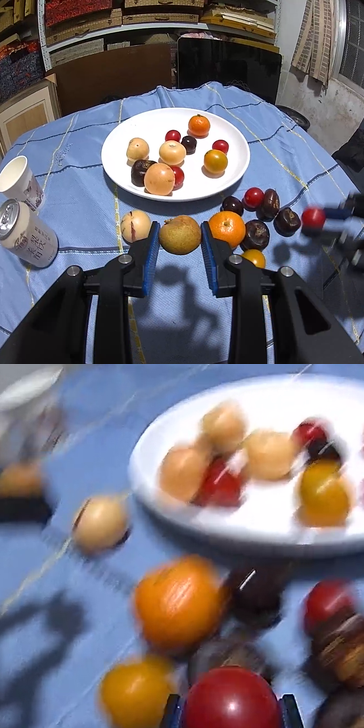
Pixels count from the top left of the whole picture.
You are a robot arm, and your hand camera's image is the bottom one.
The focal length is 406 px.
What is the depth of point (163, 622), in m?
0.188
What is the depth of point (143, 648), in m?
0.218
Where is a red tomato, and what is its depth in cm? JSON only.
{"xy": [231, 720], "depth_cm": 10.5}
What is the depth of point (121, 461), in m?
0.354
